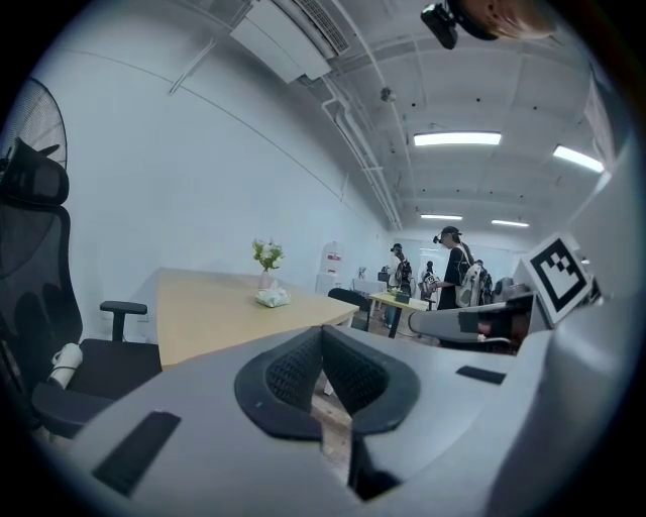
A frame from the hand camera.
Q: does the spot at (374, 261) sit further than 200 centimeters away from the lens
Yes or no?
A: yes
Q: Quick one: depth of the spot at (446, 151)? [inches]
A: 84.8 inches
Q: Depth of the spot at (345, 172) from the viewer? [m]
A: 2.452 meters
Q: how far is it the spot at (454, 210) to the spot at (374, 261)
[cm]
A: 320.1 centimeters
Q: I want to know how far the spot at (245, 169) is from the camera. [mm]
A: 1142 millimeters
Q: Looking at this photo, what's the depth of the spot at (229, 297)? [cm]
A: 63.9 centimeters
